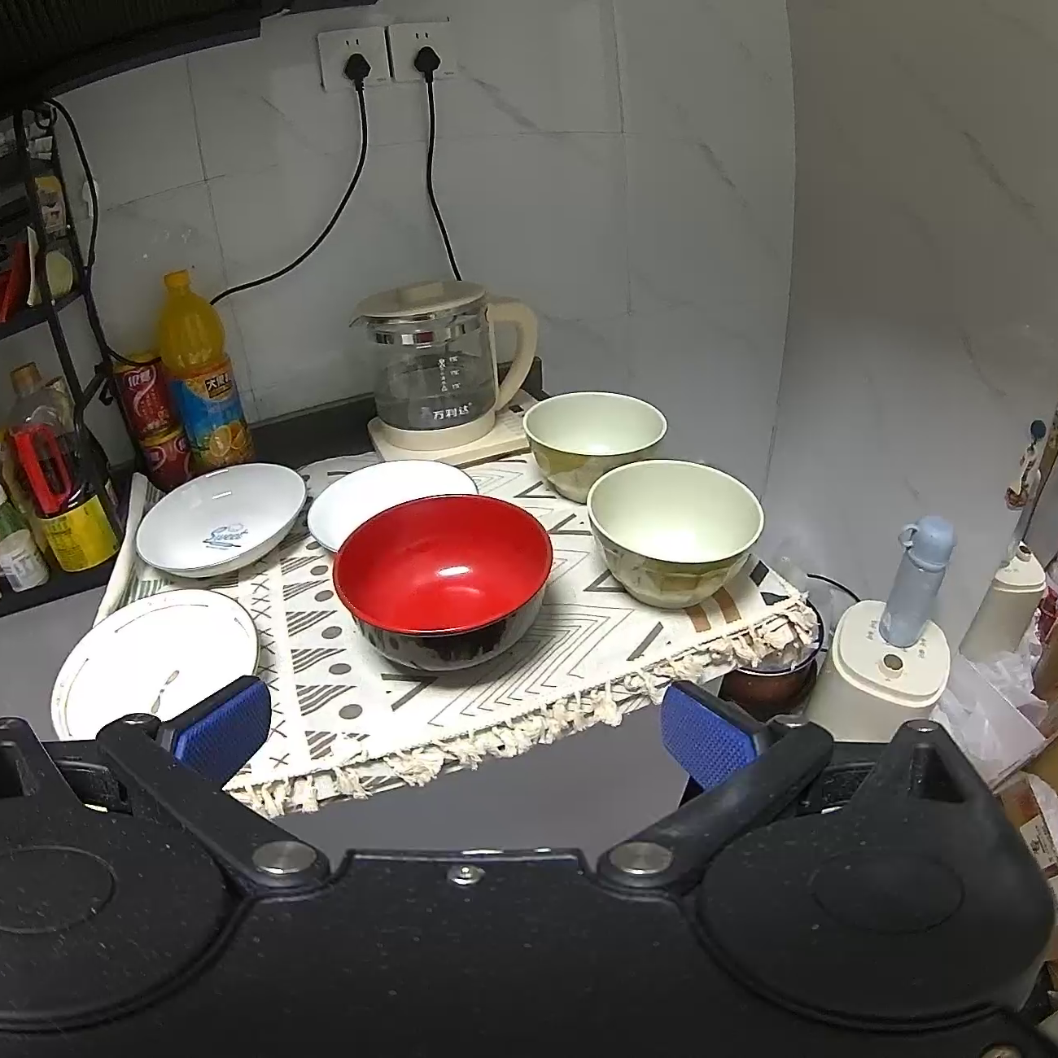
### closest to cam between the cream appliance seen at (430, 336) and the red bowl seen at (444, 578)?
red bowl

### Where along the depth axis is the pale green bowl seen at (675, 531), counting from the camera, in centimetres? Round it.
54

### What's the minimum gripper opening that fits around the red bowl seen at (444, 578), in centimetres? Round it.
16

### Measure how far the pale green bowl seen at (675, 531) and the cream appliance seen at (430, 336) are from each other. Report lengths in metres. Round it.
0.32

